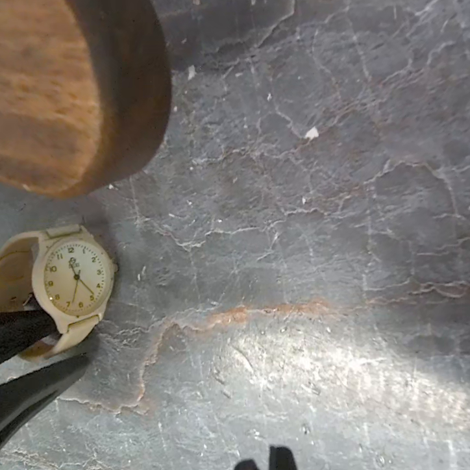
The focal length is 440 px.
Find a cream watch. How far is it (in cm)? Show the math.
Location: (57, 265)
Opposite edges: (20, 234), (85, 337)
Apparent size = √((85 - 20)² + (337 - 234)²) = 122 px
Actual size ≈ 4.9 cm
Depth = focal length × actual size / apparent size = 440 × 4.9 / 122 = 17.7 cm
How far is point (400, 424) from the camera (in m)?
0.147
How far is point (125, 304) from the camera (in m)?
0.196
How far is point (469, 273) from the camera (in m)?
0.131
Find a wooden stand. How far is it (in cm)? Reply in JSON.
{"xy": [18, 22], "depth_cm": 8.2}
